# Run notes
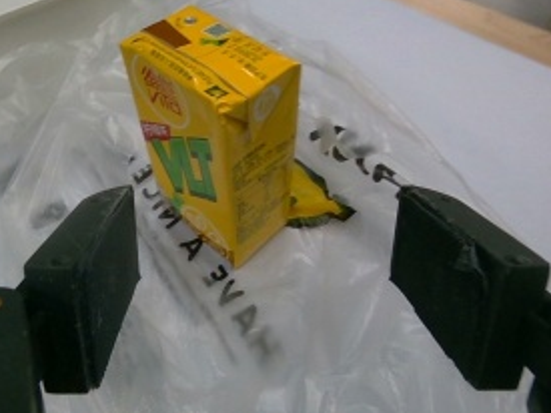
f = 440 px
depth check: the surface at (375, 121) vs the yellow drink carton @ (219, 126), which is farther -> the surface at (375, 121)
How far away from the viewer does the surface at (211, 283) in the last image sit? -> 0.219 metres
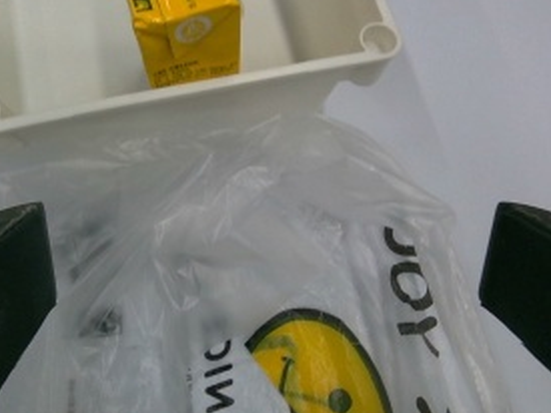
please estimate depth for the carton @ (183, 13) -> 0.151 metres
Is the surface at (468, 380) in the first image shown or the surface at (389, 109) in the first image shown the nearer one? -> the surface at (468, 380) in the first image shown
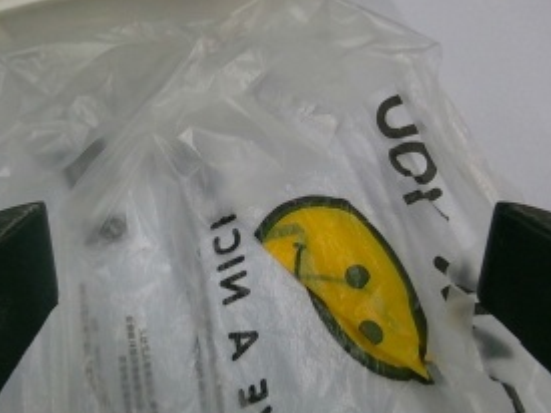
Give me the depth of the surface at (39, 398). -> 0.178 metres
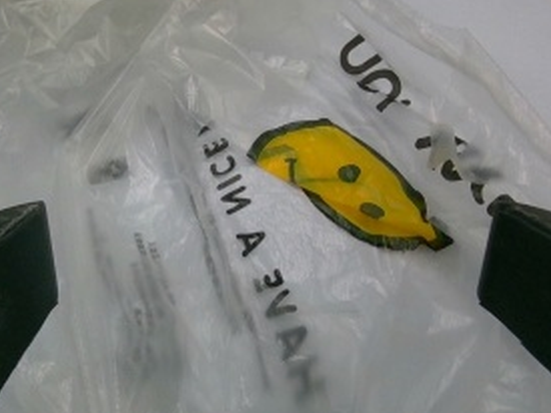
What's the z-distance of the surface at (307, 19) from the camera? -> 0.257 metres
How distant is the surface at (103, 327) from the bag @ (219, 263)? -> 0.056 metres
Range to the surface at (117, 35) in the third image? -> 0.188 metres
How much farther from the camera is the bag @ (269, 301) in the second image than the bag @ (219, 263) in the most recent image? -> 0.032 metres
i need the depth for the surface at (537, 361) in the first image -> 0.071 metres
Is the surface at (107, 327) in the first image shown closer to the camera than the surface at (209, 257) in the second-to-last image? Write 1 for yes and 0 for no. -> 1
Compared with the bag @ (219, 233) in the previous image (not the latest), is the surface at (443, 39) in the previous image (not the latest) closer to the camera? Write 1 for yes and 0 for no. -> 0
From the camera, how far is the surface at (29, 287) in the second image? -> 0.077 metres
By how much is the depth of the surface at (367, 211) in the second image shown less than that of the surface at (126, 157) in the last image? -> 0.047 metres
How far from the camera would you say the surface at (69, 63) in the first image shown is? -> 0.257 metres
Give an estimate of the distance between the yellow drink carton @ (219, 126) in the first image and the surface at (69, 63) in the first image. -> 0.160 metres
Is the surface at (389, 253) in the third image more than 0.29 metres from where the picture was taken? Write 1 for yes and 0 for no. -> 0
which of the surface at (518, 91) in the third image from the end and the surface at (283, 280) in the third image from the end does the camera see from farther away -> the surface at (518, 91) in the third image from the end
